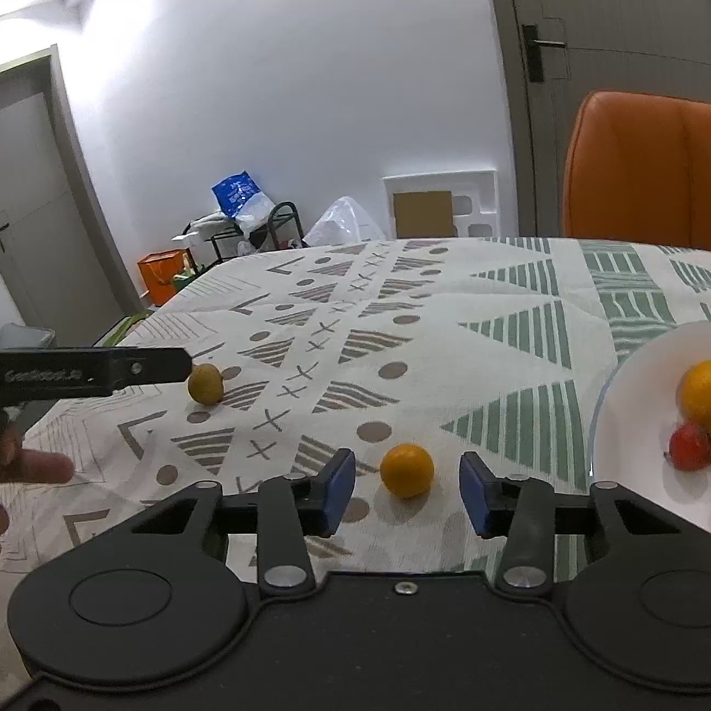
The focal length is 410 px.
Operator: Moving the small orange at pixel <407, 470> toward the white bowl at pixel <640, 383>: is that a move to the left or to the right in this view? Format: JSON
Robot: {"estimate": "right"}
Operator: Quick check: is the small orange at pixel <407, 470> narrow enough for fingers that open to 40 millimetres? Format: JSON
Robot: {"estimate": true}
